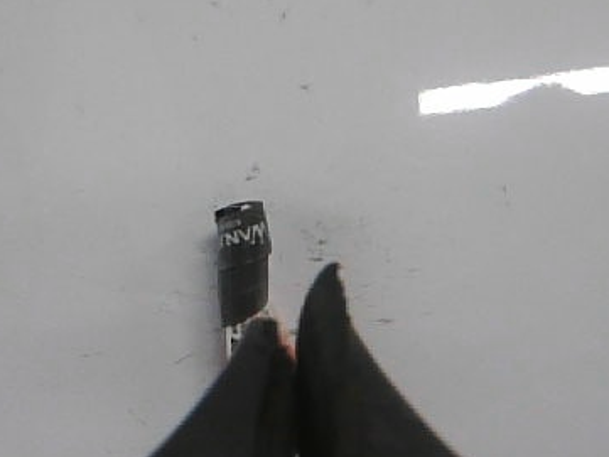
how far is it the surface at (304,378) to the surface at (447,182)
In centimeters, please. about 23.1 cm
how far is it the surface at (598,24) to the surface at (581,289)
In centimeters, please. about 10.4 cm
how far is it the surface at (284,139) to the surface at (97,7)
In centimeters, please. about 9.4 cm
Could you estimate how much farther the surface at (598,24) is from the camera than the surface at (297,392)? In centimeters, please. about 20.6 cm
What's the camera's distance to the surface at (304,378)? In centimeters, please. about 11.2 cm
